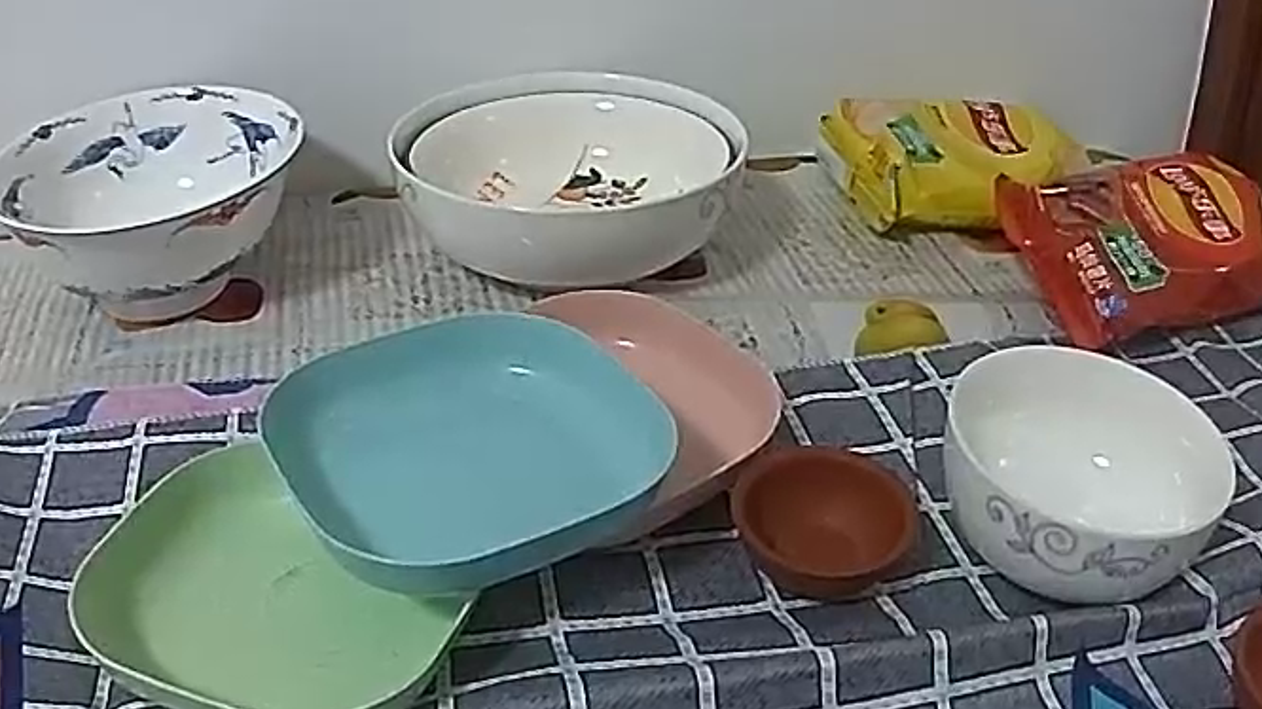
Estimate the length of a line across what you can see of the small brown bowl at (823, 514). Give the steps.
Actual size ~ 7.4 cm
Edge pixels: (732, 523), (919, 523)
Apparent size = 919 - 732 = 187 px
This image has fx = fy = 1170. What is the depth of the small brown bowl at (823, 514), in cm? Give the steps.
Depth = focal length * actual size / apparent size = 1170 * 7.4 / 187 = 46.3 cm
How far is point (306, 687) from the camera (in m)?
0.40
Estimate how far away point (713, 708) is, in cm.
38.1
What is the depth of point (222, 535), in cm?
45.5
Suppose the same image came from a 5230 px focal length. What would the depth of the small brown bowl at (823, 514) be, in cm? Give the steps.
Depth = focal length * actual size / apparent size = 5230 * 7.4 / 187 = 207.0 cm
